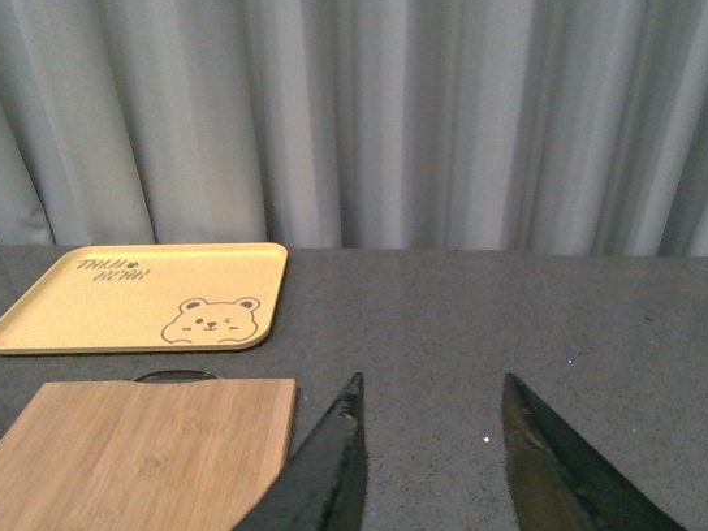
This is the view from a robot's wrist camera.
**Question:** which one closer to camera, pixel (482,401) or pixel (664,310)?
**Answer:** Pixel (482,401).

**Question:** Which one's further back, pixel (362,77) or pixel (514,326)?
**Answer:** Pixel (362,77).

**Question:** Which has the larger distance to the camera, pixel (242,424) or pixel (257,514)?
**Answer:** Pixel (242,424).

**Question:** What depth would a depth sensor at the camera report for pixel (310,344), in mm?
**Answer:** 571 millimeters.

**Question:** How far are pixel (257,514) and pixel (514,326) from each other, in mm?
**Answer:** 559 millimeters.

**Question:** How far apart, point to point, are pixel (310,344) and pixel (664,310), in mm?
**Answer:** 422 millimeters.

